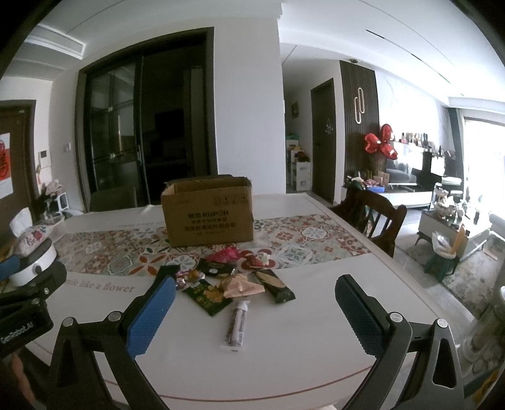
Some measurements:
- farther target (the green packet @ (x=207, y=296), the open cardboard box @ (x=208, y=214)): open cardboard box
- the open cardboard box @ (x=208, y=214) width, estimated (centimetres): 23
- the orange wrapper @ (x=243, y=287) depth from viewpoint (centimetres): 30
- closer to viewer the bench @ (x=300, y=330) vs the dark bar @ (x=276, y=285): bench
